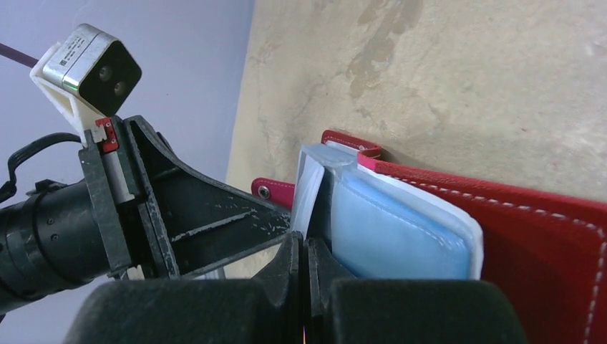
true distance the spot at pixel (x=379, y=170) to the spot at pixel (x=225, y=238):
10.1 cm
deeper object, the spot at pixel (x=458, y=29) vs the spot at pixel (x=478, y=245):
the spot at pixel (x=458, y=29)
depth reading for the spot at pixel (x=578, y=208):
7.2 cm
the spot at pixel (x=225, y=238) observed depth:
17.6 cm
distance from the spot at pixel (x=129, y=36) to the spot at pixel (x=174, y=218):
31.1 cm
the spot at pixel (x=174, y=218) z-depth:
17.3 cm
farther of the spot at pixel (x=379, y=170) and the spot at pixel (x=129, y=36):
the spot at pixel (x=129, y=36)
distance between the spot at pixel (x=458, y=29) and the spot at pixel (x=478, y=245):
7.7 cm
